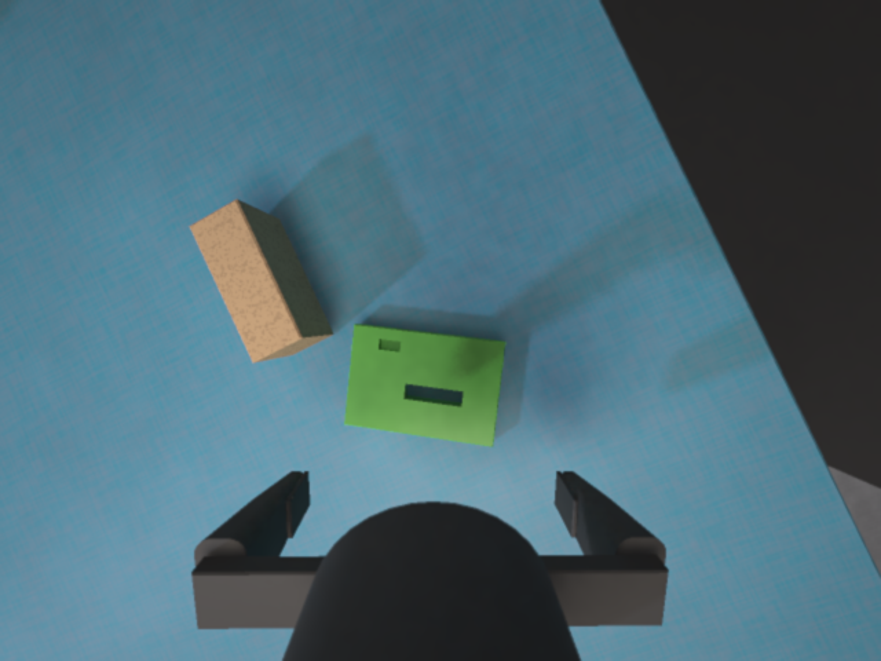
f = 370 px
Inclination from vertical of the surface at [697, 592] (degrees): 90
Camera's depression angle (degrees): 83
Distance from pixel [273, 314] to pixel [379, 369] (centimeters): 5.2
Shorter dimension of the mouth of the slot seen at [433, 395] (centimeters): 0.7
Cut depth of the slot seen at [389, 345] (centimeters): 0.4
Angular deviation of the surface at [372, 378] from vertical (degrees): 90
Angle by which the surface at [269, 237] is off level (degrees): 90
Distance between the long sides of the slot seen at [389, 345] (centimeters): 0.5
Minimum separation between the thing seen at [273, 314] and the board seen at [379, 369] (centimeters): 1.3
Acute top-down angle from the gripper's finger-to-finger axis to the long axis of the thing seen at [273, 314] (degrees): 64
